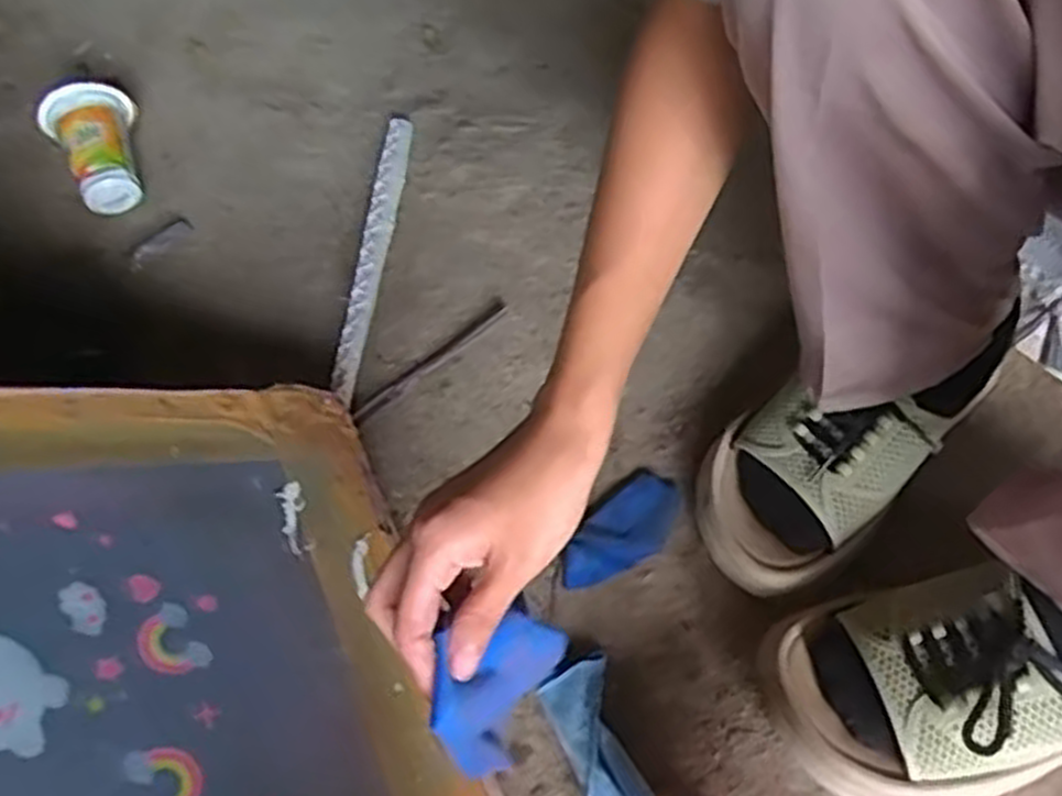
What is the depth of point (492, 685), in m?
0.351
